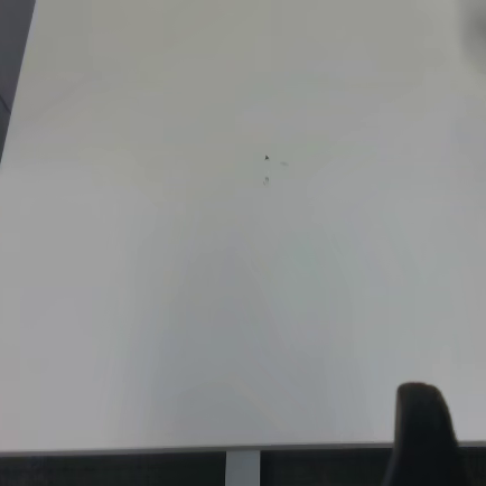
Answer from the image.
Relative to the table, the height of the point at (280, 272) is 0.0 centimetres.
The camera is 48.4 centimetres above the table.
